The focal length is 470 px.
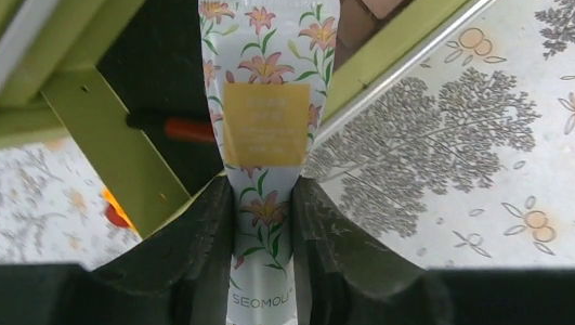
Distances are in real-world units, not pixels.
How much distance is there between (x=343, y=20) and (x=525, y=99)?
9.6 cm

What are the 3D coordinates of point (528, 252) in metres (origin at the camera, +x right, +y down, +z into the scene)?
(0.122, 0.045, 0.240)

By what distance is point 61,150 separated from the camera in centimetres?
39.2

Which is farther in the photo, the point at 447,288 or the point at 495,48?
the point at 495,48

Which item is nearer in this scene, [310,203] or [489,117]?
[310,203]

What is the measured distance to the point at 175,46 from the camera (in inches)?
11.37

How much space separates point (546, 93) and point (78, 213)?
35.9cm

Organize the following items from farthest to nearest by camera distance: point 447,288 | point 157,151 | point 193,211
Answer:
point 157,151 > point 193,211 > point 447,288

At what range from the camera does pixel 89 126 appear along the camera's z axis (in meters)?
0.288

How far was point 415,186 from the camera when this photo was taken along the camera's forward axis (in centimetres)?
26.0

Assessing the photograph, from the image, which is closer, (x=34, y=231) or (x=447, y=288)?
(x=447, y=288)

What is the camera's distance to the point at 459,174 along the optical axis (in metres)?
0.248

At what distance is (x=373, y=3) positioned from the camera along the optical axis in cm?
21.0

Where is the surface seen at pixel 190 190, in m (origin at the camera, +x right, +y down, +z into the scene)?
(-0.066, 0.018, 0.315)

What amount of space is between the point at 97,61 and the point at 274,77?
23.6 cm

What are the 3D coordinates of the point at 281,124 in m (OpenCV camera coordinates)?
(-0.002, -0.011, 0.129)

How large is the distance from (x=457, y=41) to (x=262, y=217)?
155mm

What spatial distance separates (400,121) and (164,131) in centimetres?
15.5

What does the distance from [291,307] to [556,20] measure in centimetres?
17.7

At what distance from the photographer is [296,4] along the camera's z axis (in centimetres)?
12.1

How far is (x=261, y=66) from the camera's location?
0.123m

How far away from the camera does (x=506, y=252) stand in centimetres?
24.5

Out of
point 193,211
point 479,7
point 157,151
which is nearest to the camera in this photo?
point 193,211
